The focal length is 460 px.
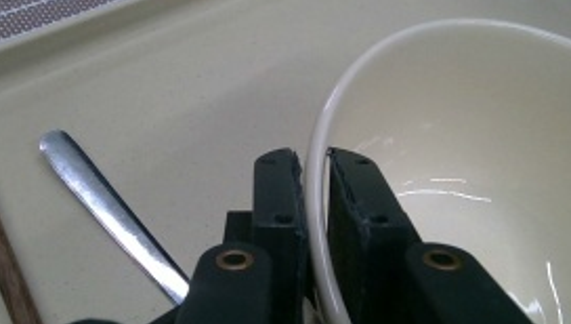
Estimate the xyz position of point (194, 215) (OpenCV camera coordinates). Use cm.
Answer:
(-2.9, 1.7, 14.2)

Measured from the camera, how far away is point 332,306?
0.077m

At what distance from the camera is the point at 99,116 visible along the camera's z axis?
0.151 metres

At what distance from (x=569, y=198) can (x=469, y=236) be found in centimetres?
3.5

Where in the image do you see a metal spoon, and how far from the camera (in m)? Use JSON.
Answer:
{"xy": [108, 209], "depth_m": 0.135}

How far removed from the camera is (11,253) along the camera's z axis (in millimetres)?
121

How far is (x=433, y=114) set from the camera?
16.0 cm

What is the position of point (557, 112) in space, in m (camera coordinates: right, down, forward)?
(0.089, -0.016, 0.153)

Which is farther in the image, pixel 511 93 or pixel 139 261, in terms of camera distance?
pixel 511 93

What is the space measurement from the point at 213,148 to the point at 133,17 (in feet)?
0.200

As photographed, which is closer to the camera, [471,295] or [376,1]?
[471,295]

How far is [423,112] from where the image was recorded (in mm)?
158

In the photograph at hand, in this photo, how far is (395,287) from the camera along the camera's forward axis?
0.244ft

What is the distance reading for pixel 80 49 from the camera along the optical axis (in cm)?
16.0

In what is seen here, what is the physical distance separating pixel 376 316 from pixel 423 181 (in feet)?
0.340

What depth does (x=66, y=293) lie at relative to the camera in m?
0.121

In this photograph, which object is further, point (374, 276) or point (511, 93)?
point (511, 93)

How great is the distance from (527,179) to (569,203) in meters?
0.015
